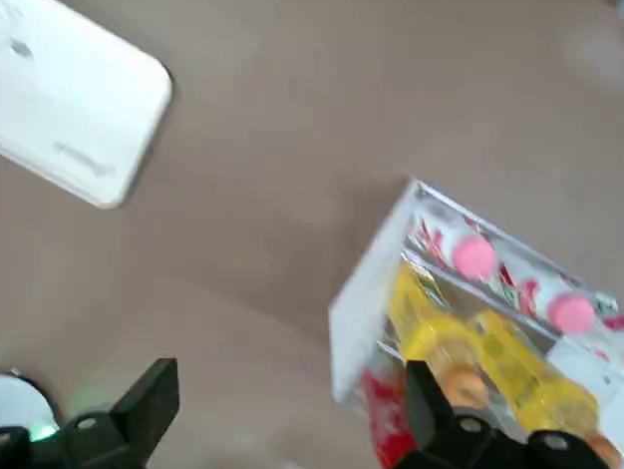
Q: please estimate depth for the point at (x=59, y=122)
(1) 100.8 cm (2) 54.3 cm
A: 2
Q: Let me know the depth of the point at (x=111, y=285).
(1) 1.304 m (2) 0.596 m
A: 2
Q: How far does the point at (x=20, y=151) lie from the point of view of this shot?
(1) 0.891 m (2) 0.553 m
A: 2
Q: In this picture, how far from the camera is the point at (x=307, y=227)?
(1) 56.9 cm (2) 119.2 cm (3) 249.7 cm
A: 1
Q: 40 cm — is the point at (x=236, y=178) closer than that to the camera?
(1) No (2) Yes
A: 1
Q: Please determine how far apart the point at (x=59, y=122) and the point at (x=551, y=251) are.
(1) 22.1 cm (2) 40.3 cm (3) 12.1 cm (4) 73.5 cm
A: 4
